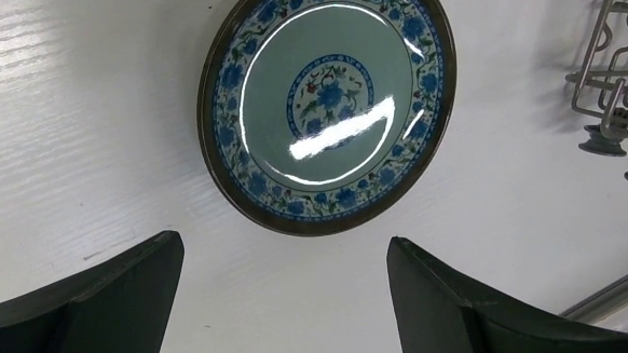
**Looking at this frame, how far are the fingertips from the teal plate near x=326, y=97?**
11.1 centimeters.

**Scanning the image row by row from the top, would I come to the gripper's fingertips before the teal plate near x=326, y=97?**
No.

